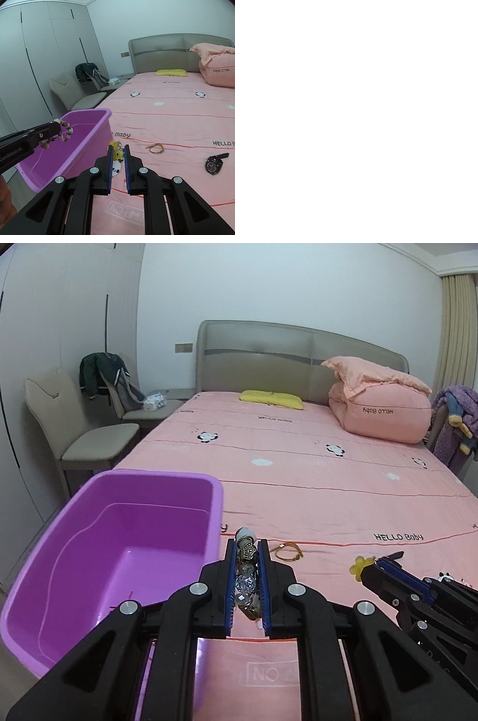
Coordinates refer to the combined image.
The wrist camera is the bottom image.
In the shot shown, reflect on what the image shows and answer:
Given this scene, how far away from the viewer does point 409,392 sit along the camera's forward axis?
99.0 cm

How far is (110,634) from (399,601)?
0.16 metres

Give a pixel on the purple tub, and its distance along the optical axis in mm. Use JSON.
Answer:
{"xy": [158, 482], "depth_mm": 380}

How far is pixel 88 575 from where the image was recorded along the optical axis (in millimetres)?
306

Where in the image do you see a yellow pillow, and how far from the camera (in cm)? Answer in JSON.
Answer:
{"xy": [271, 399], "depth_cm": 157.8}

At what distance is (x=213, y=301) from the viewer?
1514 millimetres

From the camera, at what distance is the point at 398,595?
0.354 ft

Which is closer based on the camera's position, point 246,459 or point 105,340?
point 246,459

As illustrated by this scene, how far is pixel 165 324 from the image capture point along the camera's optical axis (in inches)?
65.03

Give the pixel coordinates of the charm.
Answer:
[359,567]

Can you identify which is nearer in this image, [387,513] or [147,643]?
[147,643]

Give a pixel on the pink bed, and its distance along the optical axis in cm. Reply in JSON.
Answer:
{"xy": [320, 478], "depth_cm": 76.3}

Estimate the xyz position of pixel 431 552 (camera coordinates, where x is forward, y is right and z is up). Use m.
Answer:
(0.452, 0.559, -0.202)

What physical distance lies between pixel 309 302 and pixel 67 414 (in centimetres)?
201.4

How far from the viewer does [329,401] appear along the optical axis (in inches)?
64.49

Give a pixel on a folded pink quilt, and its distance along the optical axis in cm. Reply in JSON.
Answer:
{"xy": [383, 408], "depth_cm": 103.5}

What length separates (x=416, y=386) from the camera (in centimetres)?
99.3

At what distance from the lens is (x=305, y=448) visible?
3.180 ft

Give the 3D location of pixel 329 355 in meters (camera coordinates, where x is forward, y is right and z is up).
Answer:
(1.544, 0.732, 1.048)

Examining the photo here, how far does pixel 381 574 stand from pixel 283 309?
82.42 inches

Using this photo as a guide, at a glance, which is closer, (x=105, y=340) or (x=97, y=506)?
(x=97, y=506)

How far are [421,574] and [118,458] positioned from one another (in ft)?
4.06

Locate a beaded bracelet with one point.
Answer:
(246, 575)
